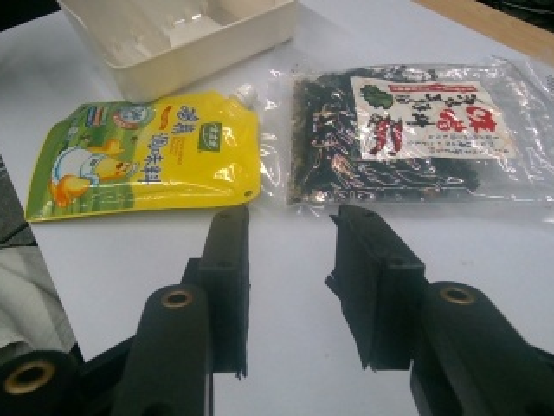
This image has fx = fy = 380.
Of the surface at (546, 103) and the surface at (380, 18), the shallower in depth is the surface at (546, 103).
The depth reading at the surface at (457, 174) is 29.3cm.
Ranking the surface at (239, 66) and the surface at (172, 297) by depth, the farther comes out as the surface at (239, 66).
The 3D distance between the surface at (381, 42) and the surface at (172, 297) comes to 44.0cm.
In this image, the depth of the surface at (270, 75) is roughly 39.4cm.
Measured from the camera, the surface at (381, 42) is 43.4cm away.
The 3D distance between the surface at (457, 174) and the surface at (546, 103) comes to 12.9cm.
